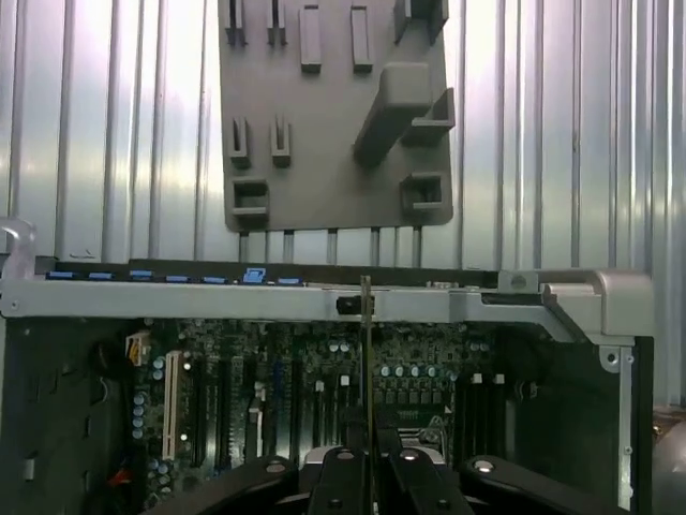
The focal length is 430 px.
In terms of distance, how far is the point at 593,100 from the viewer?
41.9cm

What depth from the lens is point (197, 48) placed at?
15.07 inches

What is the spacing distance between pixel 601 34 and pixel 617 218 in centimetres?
18.6

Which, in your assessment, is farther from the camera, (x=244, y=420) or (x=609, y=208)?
(x=609, y=208)

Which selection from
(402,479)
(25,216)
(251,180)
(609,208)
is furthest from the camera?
(609,208)

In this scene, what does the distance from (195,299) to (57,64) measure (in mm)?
306

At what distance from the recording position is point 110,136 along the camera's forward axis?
373 millimetres

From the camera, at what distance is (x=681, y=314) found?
41.7 centimetres

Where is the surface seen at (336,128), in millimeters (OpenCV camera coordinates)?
(-5, -122, 384)

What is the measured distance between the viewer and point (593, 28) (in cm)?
42.1

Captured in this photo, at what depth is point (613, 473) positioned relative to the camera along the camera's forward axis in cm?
23.9

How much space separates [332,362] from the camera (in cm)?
36.6

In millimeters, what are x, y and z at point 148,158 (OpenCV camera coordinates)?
(-171, -94, 375)

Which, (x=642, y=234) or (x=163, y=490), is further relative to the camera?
(x=642, y=234)

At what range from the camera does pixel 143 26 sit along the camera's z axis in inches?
14.90

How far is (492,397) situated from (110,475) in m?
0.316

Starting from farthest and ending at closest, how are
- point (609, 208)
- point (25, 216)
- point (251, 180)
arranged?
point (609, 208) > point (25, 216) > point (251, 180)

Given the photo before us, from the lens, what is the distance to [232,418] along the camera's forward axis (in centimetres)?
35.6

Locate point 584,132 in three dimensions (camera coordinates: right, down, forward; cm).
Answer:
(24.1, -13.0, 41.7)

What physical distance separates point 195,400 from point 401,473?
0.291 meters

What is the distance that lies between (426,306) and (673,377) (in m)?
0.352

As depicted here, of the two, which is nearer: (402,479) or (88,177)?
(402,479)

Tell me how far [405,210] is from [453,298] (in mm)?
166
